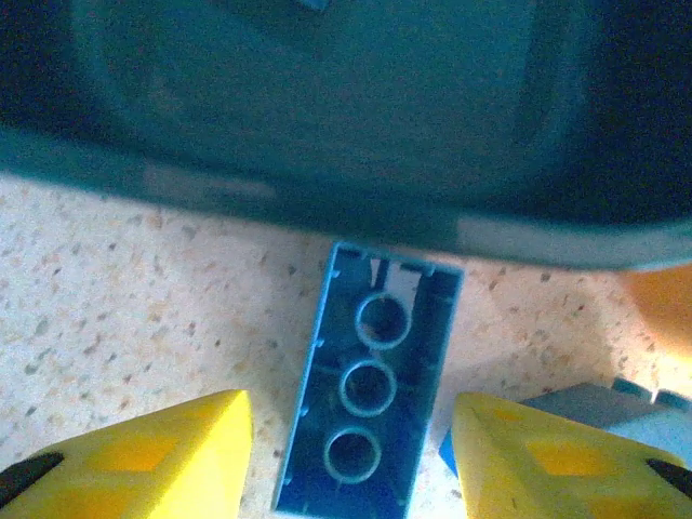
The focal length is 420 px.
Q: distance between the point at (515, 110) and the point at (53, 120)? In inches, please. 4.5 in
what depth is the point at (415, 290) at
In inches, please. 4.4 in
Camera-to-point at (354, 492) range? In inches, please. 3.9 in
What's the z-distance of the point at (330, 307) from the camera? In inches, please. 4.2 in
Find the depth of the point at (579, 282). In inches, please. 4.9 in
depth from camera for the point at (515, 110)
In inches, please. 4.6 in
